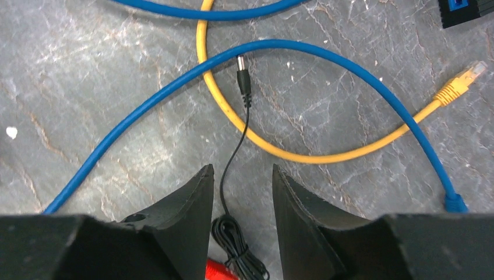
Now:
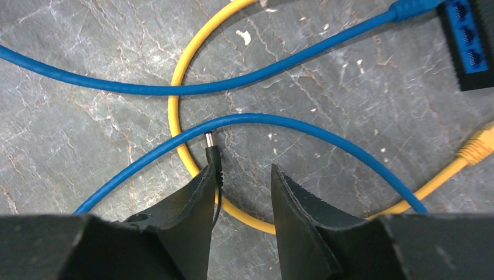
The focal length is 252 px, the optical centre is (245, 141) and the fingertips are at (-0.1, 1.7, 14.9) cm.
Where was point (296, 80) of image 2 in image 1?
[311, 13]
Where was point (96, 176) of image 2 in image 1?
[126, 102]
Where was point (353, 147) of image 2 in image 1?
[362, 70]
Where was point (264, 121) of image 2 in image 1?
[287, 46]
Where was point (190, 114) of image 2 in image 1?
[217, 42]
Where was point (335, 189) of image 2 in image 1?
[342, 113]
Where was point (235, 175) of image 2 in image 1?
[257, 100]
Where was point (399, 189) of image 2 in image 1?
[399, 111]
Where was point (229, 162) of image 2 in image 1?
[253, 87]
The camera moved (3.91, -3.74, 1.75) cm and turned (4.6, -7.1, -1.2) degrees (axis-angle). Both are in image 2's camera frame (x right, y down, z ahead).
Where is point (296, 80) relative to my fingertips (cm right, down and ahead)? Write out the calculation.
In image 1: (311, 13)
Lens distortion: small
Corrected for the turn = (311, 13) rotated by (-4.6, 7.1, 1.2) degrees = (345, 35)
Parallax in x = 345 - 296 = 49 px
Pixels from centre = 345 - 245 = 100 px
Depth = (focal length · move right - pixels from centre · move ahead) / parallax = (252 · 3.91 - 100 · 1.75) / 49 = (985.32 - 175) / 49 = 810.32 / 49 = 16.5 cm
Right of the camera = (x - centre x) · depth / focal length = (296 - 245) · 16.5 / 252 = 3.3 cm
Down from the camera = (y - centre y) · depth / focal length = (80 - 141) · 16.5 / 252 = -4.0 cm
From the fingertips = (right, down, depth) - fingertips = (3.3, -4.0, 16.5) - (-0.1, 1.7, 14.9) = (3.4, -5.7, 1.6) cm
If I closed now, would that point be between the fingertips? no
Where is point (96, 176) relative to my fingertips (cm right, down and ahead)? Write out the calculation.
In image 1: (126, 102)
Lens distortion: small
Corrected for the turn = (126, 102) rotated by (-4.6, 7.1, 1.2) degrees = (164, 122)
Parallax in x = 164 - 96 = 68 px
Pixels from centre = 164 - 245 = -81 px
Depth = (focal length · move right - pixels from centre · move ahead) / parallax = (252 · 3.91 - (-81) · 1.75) / 68 = (985.32 - (-141.75)) / 68 = 1127.07 / 68 = 16.6 cm
Right of the camera = (x - centre x) · depth / focal length = (96 - 245) · 16.6 / 252 = -9.8 cm
Down from the camera = (y - centre y) · depth / focal length = (176 - 141) · 16.6 / 252 = 2.3 cm
From the fingertips = (right, down, depth) - fingertips = (-9.8, 2.3, 16.6) - (-0.1, 1.7, 14.9) = (-9.7, 0.6, 1.7) cm
If I closed now, would that point be between the fingertips? no
